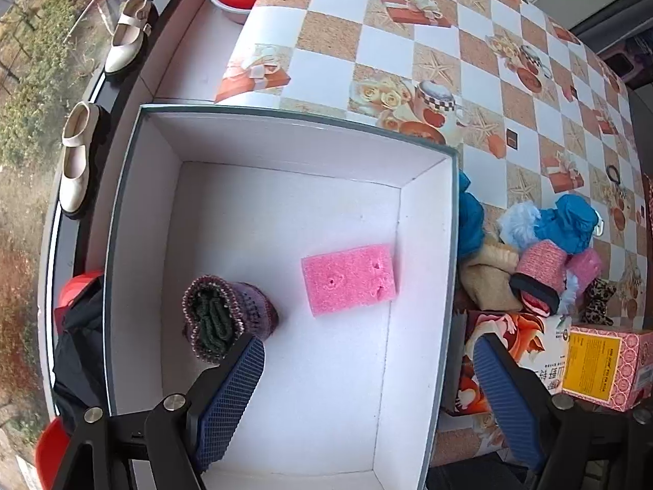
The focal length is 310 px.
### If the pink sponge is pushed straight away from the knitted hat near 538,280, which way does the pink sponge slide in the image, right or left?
Left

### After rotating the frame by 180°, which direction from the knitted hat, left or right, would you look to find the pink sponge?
Right

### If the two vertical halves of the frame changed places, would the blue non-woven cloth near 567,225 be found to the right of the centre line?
No

